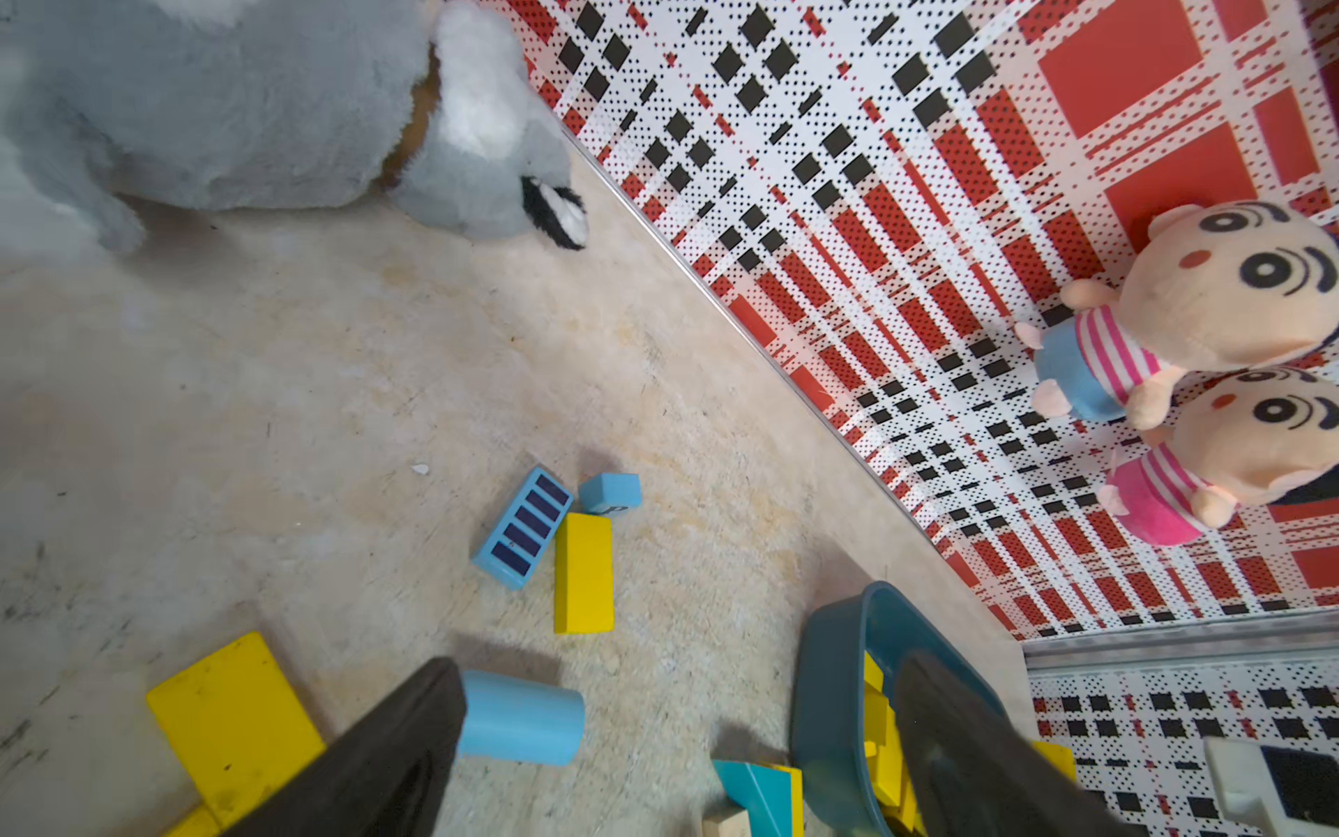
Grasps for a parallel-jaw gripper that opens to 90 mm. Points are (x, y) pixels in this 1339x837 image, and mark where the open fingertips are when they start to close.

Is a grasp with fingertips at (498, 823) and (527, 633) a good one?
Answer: Yes

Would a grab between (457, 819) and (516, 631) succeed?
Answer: Yes

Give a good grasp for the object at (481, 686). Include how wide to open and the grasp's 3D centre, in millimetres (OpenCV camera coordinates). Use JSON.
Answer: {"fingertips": [[491, 792], [524, 656]], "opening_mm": 51, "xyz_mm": [-79, 134, 221]}

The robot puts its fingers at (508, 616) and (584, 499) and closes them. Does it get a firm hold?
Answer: No

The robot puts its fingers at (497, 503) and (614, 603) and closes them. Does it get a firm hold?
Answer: Yes

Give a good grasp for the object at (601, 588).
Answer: [[502, 489], [614, 580]]

